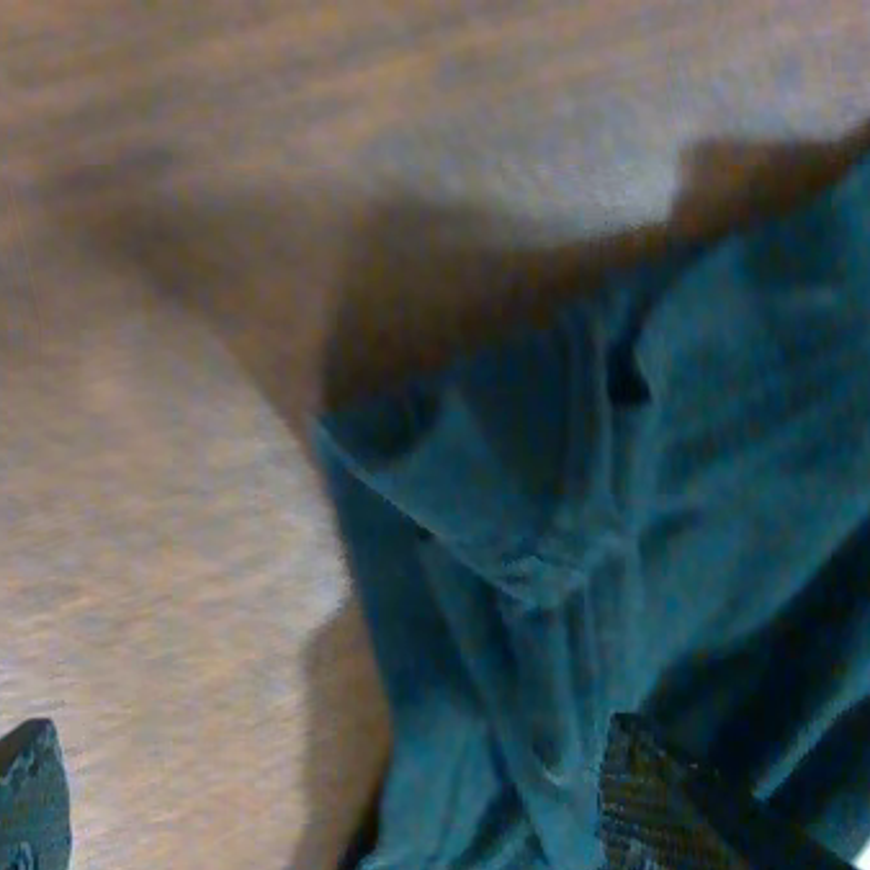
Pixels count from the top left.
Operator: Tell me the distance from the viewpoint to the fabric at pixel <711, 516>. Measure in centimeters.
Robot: It's about 15.0 centimeters away.
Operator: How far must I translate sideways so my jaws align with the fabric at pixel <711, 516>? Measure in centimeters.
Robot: For the fabric at pixel <711, 516>: 6.8 centimeters right.
